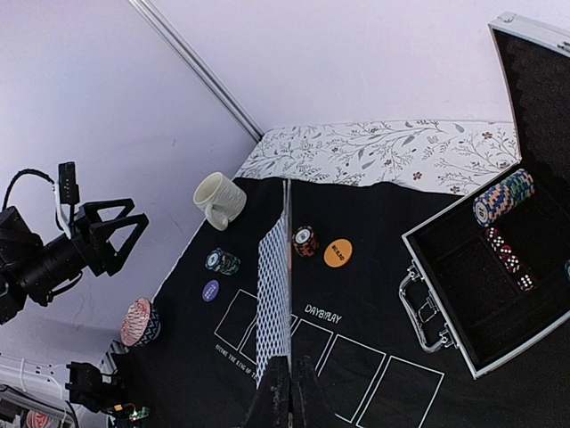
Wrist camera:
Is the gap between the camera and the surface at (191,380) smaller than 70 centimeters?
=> Yes.
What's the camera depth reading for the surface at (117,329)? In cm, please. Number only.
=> 69.2
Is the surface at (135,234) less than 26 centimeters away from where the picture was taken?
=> No.
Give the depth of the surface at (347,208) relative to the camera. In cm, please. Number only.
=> 50.7
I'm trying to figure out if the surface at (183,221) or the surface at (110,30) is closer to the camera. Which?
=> surface at (110,30)
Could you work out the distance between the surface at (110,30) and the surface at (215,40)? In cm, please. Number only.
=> 27.1
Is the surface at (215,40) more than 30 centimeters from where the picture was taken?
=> Yes.
